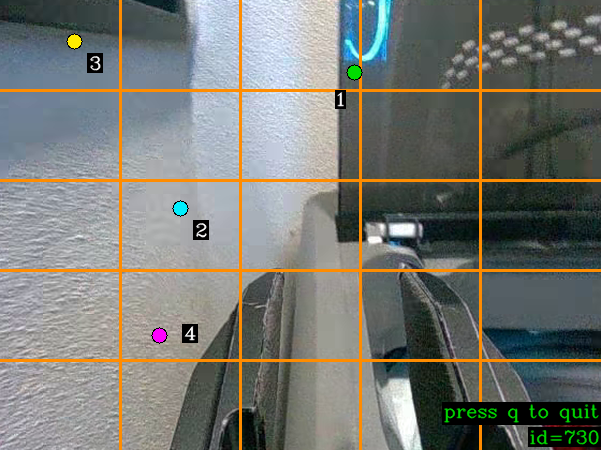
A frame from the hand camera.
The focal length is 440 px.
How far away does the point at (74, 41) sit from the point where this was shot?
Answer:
In this image, the depth of the point at (74, 41) is roughly 24.0 cm.
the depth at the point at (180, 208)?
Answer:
The point at (180, 208) appears at a camera distance of 44.3 cm.
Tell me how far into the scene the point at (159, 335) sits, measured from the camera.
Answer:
Judging by eye, the point at (159, 335) is 34.7 cm from the camera.
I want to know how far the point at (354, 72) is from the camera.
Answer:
The point at (354, 72) has a depth from the camera of 31.7 cm.
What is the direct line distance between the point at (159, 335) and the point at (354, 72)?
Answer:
Straight-line distance, the point at (159, 335) to the point at (354, 72): 25.2 cm.
